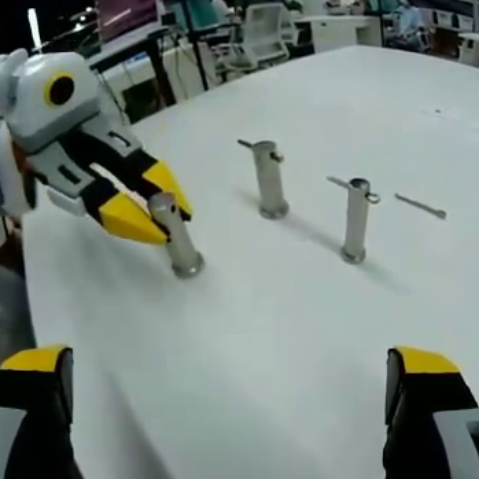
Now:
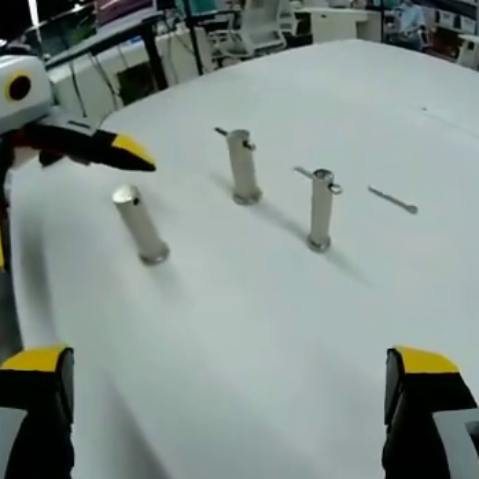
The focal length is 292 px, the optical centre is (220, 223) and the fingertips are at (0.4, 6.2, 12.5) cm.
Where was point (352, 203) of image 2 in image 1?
[382, 212]
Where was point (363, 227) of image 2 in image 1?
[396, 236]
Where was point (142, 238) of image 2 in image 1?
[175, 249]
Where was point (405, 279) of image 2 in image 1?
[441, 285]
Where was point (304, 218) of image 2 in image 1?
[336, 230]
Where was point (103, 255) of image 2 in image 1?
[133, 269]
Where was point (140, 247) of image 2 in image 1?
[173, 258]
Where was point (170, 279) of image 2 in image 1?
[205, 293]
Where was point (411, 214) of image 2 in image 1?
[440, 220]
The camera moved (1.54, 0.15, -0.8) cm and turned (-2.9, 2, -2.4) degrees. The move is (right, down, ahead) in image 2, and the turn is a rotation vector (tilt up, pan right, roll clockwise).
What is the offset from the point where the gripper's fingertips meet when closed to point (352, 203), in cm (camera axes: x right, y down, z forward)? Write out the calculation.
Same point in image 1: (382, 212)
Lens distortion: too large to triangulate
Estimated depth ~ 23.7 cm
Right of the camera ~ 11.6 cm
Down from the camera ~ -1.8 cm
Offset = (right, down, depth) - fingertips = (11.6, -1.8, 23.7) - (0.4, 6.2, 12.5) = (11.2, -8.0, 11.2) cm
Would closing now pinch that exact spot? no
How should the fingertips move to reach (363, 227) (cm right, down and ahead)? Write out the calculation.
Same point in image 1: (396, 236)
Lens distortion: too large to triangulate
Estimated depth ~ 21.4 cm
Right of the camera ~ 11.5 cm
Down from the camera ~ 0.3 cm
Offset = (right, down, depth) - fingertips = (11.5, 0.3, 21.4) - (0.4, 6.2, 12.5) = (11.1, -5.9, 8.9) cm
Would closing now pinch that exact spot? no
